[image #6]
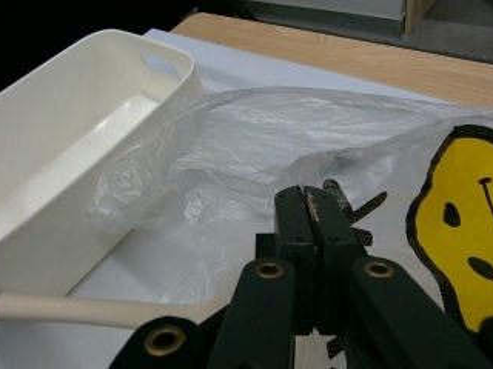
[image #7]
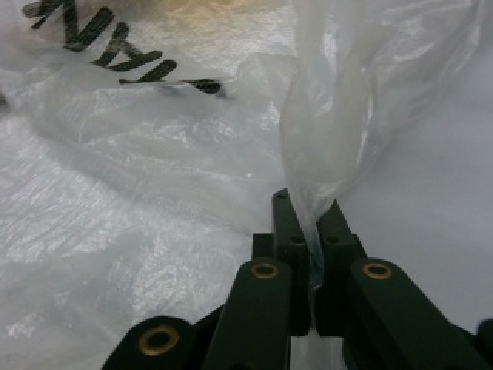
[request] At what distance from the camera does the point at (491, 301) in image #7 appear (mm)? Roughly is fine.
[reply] 110
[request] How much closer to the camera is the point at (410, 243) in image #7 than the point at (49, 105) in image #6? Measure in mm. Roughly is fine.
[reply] 276
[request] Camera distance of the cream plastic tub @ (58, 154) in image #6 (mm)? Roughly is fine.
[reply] 432
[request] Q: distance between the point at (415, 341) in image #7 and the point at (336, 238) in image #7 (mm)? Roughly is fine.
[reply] 30
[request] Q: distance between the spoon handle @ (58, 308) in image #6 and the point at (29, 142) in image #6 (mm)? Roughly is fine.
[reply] 304
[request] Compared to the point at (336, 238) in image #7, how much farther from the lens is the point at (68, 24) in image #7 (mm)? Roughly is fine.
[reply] 164
